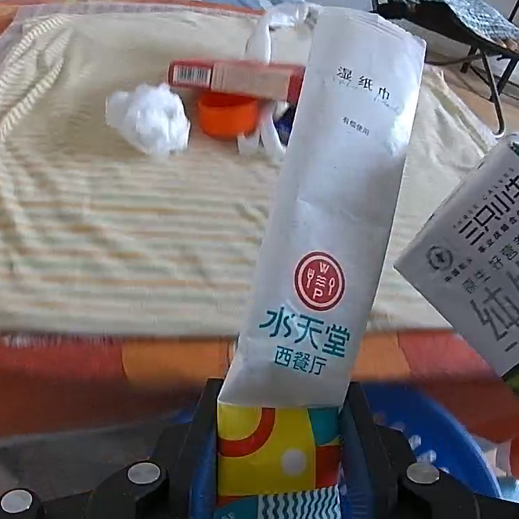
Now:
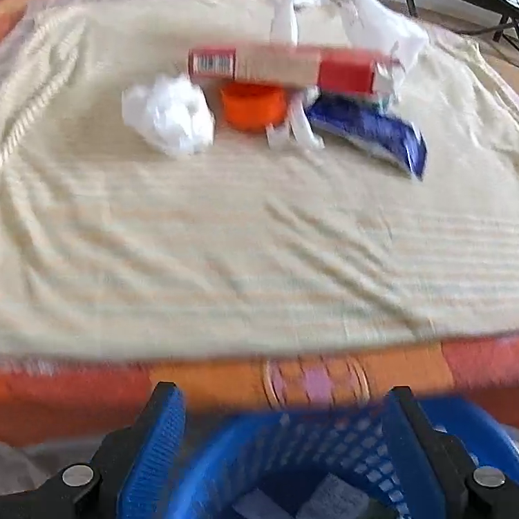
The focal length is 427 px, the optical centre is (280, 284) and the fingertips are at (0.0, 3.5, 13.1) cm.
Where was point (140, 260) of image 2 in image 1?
[117, 248]
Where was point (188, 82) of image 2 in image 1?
[168, 90]
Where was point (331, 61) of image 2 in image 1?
[301, 77]
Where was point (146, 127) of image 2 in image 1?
[127, 128]
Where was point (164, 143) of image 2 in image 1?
[144, 145]
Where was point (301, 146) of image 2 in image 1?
[270, 154]
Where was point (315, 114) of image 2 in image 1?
[284, 126]
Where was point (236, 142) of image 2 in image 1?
[209, 147]
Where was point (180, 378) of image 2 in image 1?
[150, 353]
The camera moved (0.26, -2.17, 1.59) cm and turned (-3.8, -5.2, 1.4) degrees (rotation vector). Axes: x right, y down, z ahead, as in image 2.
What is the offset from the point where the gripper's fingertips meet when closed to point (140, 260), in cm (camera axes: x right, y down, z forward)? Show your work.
In image 1: (117, 248)
Lens distortion: small
Without the rotation = (117, 248) rotated by (3.8, 5.2, -1.4) degrees = (158, 224)
Shift in y = 224 − 260 = -36 px
Pixels from centre = 224 − 284 = -60 px
Depth = (focal length × move down − pixels from centre × move ahead) / shift = (427 × (-2.17) − (-60) × 1.59) / (-36) = (-926.59 − (-95.4)) / (-36) = -831.19 / (-36) = 23.1 cm
Right of the camera ≈ -7.9 cm
Down from the camera ≈ -1.4 cm
Offset = (right, down, depth) − fingertips = (-7.9, -1.4, 23.1) − (0.0, 3.5, 13.1) = (-7.9, -4.9, 10.0) cm
Is that point where the fingertips would close? no
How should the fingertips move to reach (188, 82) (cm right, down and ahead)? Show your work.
In image 1: (168, 90)
Lens distortion: significant, but it mostly cancels in the depth
Without the rotation = (168, 90) rotated by (3.8, 5.2, -1.4) degrees = (201, 61)
Shift in y = 61 − 82 = -21 px
Pixels from centre = 61 − 284 = -223 px
Depth = (focal length × move down − pixels from centre × move ahead) / shift = (427 × (-2.17) − (-223) × 1.59) / (-21) = (-926.59 − (-354.57)) / (-21) = -572.02 / (-21) = 27.2 cm
Right of the camera ≈ -6.5 cm
Down from the camera ≈ -14.2 cm
Offset = (right, down, depth) − fingertips = (-6.5, -14.2, 27.2) − (0.0, 3.5, 13.1) = (-6.5, -17.7, 14.1) cm
Is that point where the fingertips would close? no
